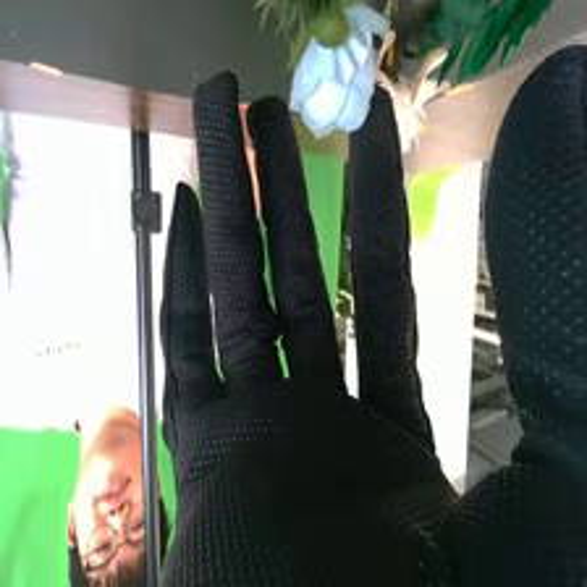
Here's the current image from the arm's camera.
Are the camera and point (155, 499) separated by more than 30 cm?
Yes
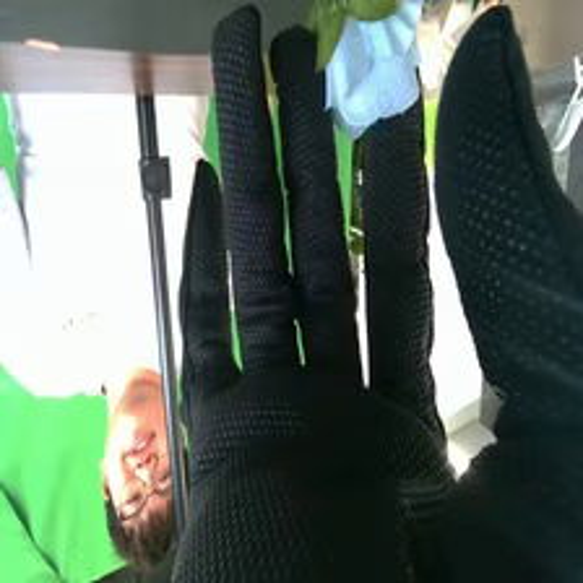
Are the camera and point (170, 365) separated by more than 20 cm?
Yes
